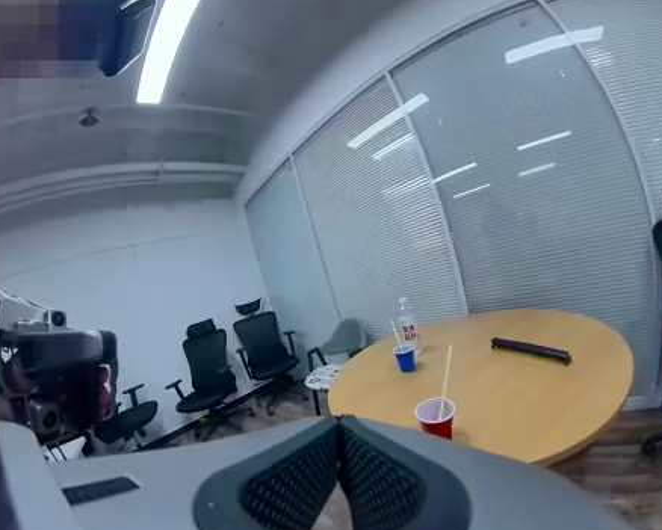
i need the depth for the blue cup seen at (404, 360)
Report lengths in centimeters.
~67.9 cm
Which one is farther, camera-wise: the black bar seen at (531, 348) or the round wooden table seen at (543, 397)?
the black bar
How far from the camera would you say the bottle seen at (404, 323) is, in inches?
~31.5 in
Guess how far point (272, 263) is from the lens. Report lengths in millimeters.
~2664 mm
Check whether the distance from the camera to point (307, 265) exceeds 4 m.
no
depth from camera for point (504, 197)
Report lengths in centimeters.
~102.3 cm
